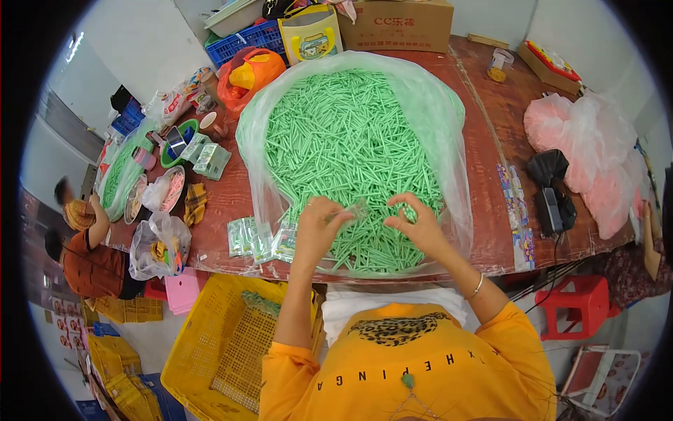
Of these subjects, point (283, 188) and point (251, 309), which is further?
point (251, 309)

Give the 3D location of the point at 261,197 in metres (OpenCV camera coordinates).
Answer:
(-0.212, -0.049, 0.476)

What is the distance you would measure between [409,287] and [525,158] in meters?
0.57

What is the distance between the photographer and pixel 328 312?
1.989ft

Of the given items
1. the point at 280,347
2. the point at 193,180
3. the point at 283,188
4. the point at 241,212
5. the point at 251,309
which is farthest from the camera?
the point at 251,309

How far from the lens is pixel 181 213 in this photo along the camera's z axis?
2.005 ft

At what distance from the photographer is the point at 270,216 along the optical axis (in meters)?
0.52

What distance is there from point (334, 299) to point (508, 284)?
123.8cm

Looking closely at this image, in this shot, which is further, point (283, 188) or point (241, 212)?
point (241, 212)

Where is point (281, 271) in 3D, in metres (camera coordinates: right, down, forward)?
(-0.174, 0.130, 0.500)

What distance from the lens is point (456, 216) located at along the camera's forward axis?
40.6 centimetres

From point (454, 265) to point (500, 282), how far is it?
1113mm

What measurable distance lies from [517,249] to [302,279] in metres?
0.55

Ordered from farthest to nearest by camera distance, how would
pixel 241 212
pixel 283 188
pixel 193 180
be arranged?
pixel 193 180 > pixel 241 212 > pixel 283 188

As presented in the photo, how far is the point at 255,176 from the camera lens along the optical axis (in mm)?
460

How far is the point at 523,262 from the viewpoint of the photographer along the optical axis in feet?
1.48

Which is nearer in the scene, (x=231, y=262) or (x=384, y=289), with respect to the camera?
(x=231, y=262)

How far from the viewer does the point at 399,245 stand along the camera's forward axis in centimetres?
46.0

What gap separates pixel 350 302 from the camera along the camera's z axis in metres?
0.58

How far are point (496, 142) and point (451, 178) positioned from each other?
0.34m

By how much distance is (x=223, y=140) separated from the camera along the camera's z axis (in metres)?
0.68

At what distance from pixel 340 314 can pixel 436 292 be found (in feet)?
0.92

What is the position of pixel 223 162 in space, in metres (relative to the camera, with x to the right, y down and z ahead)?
(-0.443, -0.191, 0.628)
